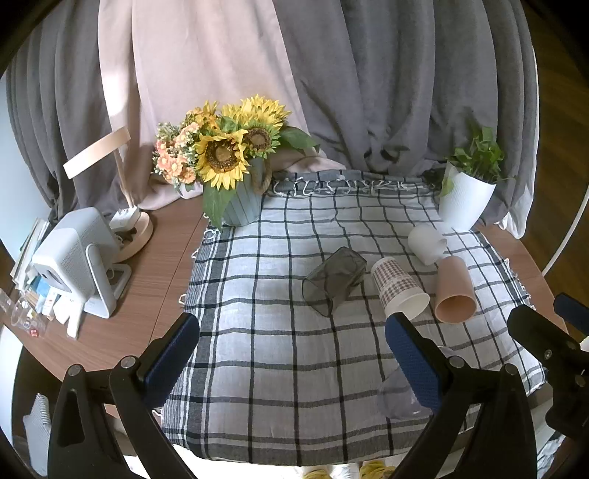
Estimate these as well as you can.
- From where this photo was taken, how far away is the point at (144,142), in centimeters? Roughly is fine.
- Approx. 51 cm
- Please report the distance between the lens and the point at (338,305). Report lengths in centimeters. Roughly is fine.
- Approx. 34 cm
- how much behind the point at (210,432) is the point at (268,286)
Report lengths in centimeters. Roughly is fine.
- Approx. 17 cm
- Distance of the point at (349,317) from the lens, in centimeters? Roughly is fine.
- Approx. 33 cm
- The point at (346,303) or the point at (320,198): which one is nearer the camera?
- The point at (346,303)
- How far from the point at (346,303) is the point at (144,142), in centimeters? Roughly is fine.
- Approx. 68 cm
